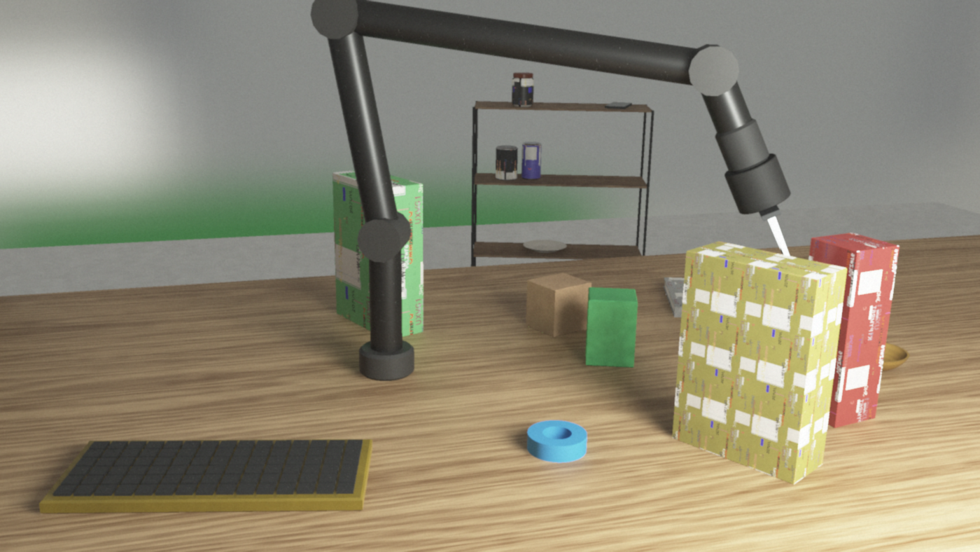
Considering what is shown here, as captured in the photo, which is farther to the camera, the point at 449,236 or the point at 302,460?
the point at 449,236

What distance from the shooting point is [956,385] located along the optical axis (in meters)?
1.24

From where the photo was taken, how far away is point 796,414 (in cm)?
95.6

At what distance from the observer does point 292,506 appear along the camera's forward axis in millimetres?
904

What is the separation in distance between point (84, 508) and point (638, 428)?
1.933 feet

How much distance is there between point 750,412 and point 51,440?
2.476 ft

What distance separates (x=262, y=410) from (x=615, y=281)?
743mm

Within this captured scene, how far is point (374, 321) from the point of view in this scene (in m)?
1.21

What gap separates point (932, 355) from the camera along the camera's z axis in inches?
52.81

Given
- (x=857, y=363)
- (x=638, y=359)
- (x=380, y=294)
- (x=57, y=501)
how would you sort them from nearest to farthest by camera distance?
(x=57, y=501) < (x=857, y=363) < (x=380, y=294) < (x=638, y=359)

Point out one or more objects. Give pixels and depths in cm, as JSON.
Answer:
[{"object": "block", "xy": [611, 327], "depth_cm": 126.4}]

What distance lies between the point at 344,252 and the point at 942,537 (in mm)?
882

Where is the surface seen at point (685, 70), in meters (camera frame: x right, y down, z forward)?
(0.220, -0.231, 1.071)

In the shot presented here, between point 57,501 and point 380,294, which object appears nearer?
point 57,501

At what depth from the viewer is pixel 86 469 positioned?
945 mm

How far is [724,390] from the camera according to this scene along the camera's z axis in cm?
101.1

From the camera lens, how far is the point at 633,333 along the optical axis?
4.144 feet

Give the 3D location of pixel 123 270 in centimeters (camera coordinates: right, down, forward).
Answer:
(-185.3, -2.7, 481.3)
